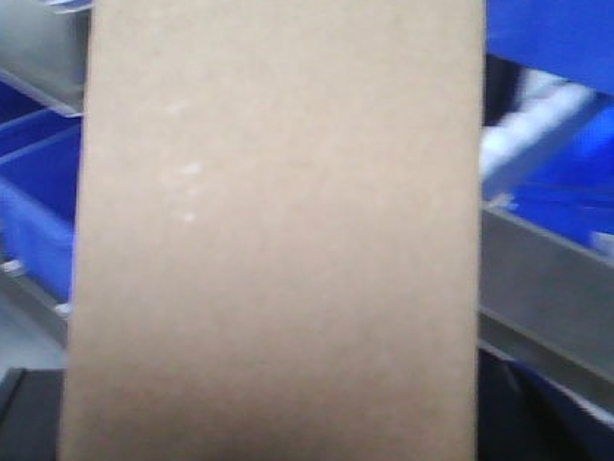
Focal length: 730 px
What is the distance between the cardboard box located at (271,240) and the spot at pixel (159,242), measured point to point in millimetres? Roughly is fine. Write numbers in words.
Thirteen millimetres

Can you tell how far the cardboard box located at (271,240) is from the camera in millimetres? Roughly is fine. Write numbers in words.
Eighty-six millimetres

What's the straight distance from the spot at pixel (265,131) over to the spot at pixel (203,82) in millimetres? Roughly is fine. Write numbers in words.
Ten millimetres

